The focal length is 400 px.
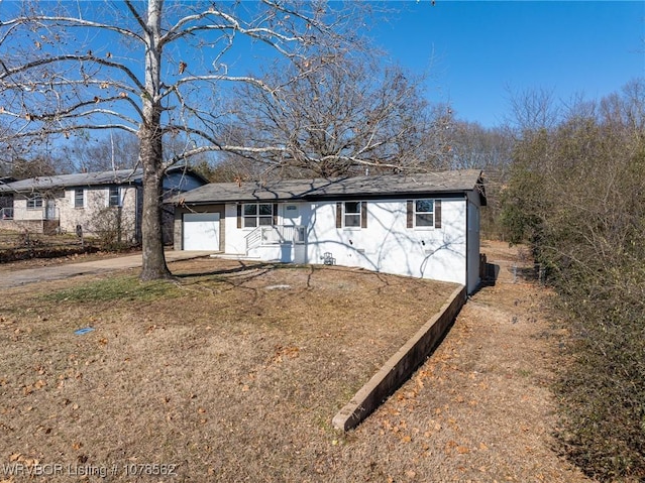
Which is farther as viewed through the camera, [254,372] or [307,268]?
[307,268]

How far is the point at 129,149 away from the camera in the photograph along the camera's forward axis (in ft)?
127

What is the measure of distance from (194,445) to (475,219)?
14931 mm

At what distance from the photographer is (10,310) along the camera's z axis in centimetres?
742

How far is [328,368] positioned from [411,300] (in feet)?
16.4

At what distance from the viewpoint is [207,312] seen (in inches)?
303

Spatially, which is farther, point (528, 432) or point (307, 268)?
point (307, 268)

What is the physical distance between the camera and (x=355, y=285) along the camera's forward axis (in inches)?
440

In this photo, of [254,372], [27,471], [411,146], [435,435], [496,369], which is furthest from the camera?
[411,146]

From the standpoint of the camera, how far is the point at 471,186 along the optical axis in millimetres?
13194

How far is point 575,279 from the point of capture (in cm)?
715

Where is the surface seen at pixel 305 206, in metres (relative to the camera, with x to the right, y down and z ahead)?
(-0.70, -1.43, 16.31)

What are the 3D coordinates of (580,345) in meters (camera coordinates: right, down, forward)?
(3.34, 1.35, 5.22)

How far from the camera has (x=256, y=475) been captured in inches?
138

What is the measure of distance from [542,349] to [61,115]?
1053cm

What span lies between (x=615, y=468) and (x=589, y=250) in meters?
5.17

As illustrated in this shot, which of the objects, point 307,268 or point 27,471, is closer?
point 27,471

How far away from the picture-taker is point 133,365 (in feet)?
17.6

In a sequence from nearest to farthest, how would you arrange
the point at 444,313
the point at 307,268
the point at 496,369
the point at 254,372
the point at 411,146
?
1. the point at 254,372
2. the point at 496,369
3. the point at 444,313
4. the point at 307,268
5. the point at 411,146

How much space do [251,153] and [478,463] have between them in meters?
10.0

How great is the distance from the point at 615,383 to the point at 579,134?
13450mm

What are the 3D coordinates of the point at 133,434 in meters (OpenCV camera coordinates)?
(-1.84, 1.88, 3.92)

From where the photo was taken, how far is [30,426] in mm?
3996
